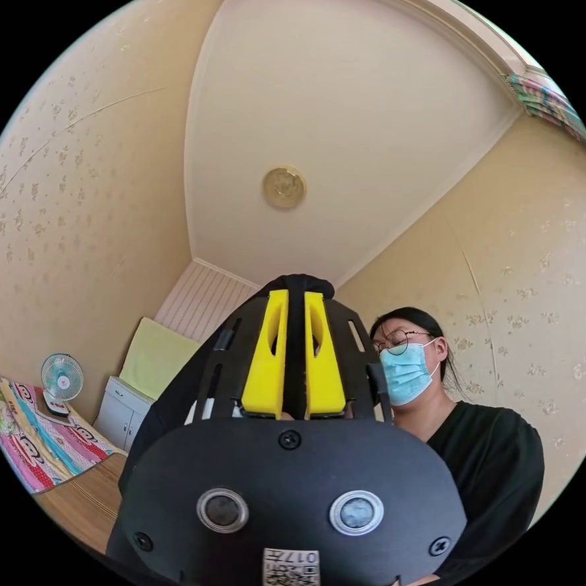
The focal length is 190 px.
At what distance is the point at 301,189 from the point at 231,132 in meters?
1.04

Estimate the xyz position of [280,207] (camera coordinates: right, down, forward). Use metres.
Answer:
(-0.168, -1.081, 2.209)

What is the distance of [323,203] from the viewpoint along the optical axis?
2.02 meters

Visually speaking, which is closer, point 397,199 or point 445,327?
point 445,327

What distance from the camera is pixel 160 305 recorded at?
111.23 inches

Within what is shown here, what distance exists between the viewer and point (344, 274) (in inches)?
114.17

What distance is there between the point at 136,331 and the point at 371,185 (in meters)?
3.66

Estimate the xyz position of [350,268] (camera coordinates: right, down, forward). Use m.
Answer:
(0.879, -0.372, 2.765)

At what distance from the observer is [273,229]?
2534 mm

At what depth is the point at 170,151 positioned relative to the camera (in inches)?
57.99

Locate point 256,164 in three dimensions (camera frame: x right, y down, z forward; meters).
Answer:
(-0.415, -1.446, 1.787)

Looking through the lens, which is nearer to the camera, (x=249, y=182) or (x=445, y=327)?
(x=445, y=327)

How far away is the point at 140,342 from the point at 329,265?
3.11 metres

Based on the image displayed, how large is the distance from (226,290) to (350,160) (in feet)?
9.90

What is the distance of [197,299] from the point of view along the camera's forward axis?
3.21m

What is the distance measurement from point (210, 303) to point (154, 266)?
4.061 ft

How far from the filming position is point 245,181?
2.00m

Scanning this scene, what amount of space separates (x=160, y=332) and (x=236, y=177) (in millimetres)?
2413

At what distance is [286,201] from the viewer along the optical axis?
210.8cm

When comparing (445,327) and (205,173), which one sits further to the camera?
(205,173)

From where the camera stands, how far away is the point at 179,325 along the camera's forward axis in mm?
2850
